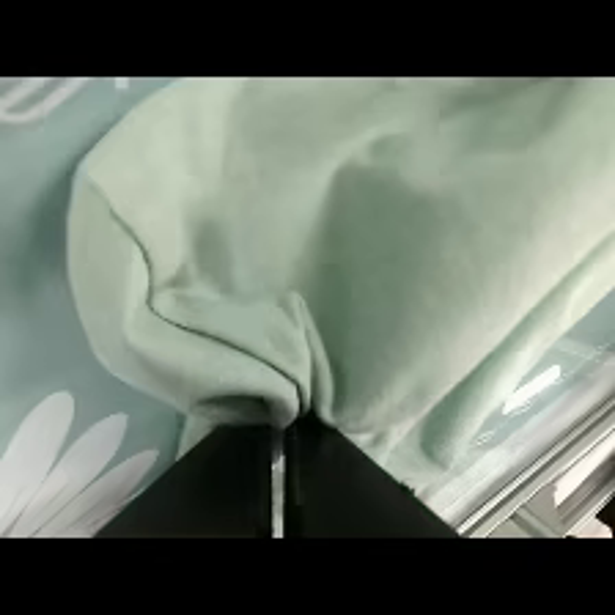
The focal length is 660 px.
Between the spot at (141, 451) and the spot at (157, 201), the object deeper in the scene is the spot at (141, 451).
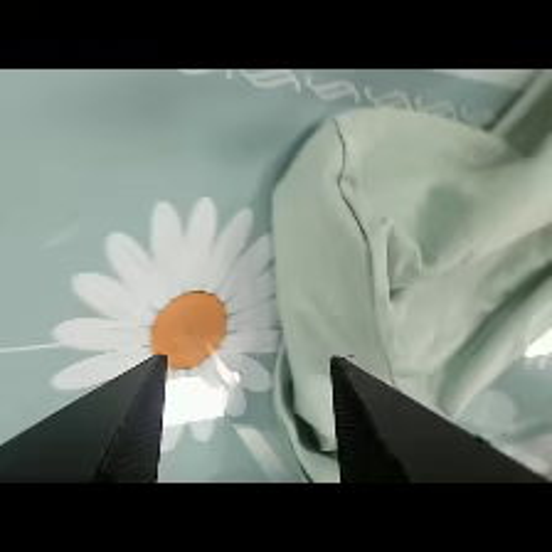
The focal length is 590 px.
Between the spot at (99, 163) and the spot at (491, 410), the object deeper in the scene is the spot at (491, 410).
